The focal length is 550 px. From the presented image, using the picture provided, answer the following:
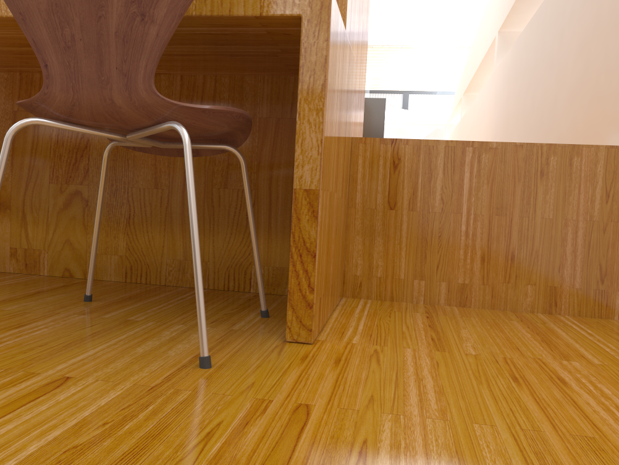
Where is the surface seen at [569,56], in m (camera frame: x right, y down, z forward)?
(0.97, -0.65, 2.04)

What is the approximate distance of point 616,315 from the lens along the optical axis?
4.34ft

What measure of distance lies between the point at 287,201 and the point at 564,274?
0.71m

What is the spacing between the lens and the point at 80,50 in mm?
829

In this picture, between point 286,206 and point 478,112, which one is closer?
point 286,206

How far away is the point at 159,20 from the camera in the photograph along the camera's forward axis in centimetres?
80

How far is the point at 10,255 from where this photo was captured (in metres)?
1.54

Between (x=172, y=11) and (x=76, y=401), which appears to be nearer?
(x=76, y=401)

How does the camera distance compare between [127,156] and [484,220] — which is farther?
[127,156]

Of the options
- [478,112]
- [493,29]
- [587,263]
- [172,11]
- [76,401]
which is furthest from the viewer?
[478,112]

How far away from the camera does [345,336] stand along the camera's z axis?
3.34 feet

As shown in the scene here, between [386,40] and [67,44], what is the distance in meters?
8.23

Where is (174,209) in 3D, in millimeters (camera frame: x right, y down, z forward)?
(-359, -61, 1453)

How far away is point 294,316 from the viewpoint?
95cm

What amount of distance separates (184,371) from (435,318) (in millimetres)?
646

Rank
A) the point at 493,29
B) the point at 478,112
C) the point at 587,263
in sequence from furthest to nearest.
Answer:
the point at 478,112
the point at 493,29
the point at 587,263

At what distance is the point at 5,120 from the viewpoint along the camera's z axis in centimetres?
152

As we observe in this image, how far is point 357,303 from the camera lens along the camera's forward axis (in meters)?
1.36

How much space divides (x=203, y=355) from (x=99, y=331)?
28cm

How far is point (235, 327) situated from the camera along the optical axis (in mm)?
1044

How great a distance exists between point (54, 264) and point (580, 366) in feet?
4.32

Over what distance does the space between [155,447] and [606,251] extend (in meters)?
1.18

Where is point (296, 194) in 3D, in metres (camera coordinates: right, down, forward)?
(-0.02, -0.07, 0.94)
